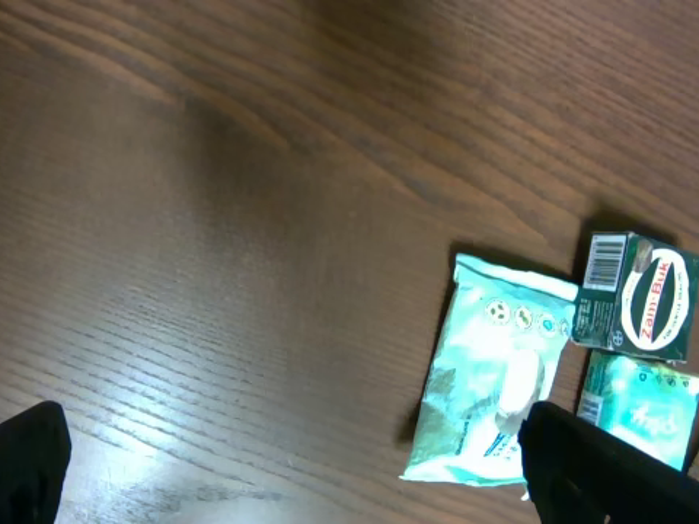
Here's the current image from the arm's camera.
> Given the location of the barcode at [605, 259], what camera-frame translation (left/right, up/down, forward/back) would bring the pale green packet at [511, 312] to it? Measure in centimetres. Count right and up and forward as positive.
[5.9, 2.7, 1.5]
> Centring the snack bag at [641, 398] horizontally in the frame: does it need to travel right or left?
left
> Relative to the photo, should the pale green packet at [511, 312] be pushed down or up so it arrives at the snack bag at [641, 398]?
down
